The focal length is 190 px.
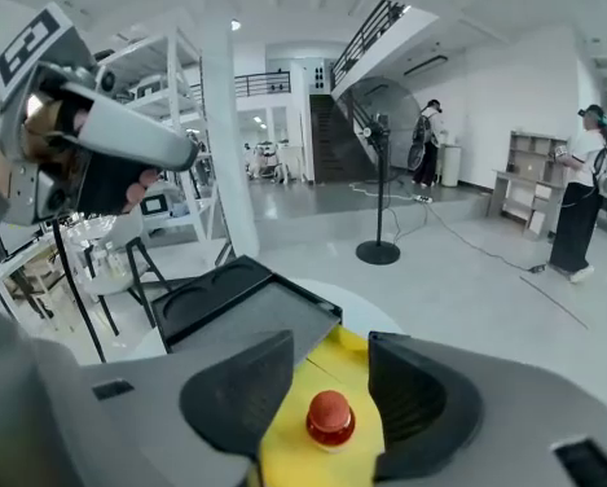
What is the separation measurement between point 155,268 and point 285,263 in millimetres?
1059

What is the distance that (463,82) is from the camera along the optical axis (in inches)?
81.03

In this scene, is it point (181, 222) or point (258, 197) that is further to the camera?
point (258, 197)

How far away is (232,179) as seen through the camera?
65.06 inches

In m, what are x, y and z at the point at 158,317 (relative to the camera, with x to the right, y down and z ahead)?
(-0.229, 0.117, 0.267)

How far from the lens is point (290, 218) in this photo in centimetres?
208.0

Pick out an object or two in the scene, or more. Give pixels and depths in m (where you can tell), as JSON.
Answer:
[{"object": "black lid", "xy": [238, 310], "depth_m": 0.294}, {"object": "bottle", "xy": [329, 416]}]

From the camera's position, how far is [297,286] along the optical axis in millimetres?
311

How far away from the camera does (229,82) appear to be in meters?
1.317

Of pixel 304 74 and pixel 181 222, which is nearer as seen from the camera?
pixel 181 222

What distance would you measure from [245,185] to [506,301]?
238.9cm

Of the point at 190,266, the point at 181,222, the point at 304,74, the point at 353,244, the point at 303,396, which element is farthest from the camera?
the point at 304,74

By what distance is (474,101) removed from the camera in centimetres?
202.7

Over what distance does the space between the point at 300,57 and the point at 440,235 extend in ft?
26.632

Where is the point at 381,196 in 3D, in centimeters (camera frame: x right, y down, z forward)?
(63.5, -39.0, 149.0)

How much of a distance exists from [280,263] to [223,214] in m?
0.713

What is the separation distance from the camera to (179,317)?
0.879ft

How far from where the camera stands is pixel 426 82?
2.889 meters
